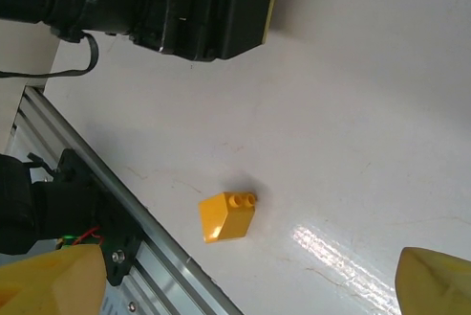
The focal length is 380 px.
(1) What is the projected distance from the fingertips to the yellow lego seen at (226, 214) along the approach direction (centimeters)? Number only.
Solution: 14.4
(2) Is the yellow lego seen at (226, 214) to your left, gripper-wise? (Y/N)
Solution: Y.
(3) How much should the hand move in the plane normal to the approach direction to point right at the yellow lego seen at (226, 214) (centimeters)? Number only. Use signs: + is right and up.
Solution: [-1.6, -10.3]
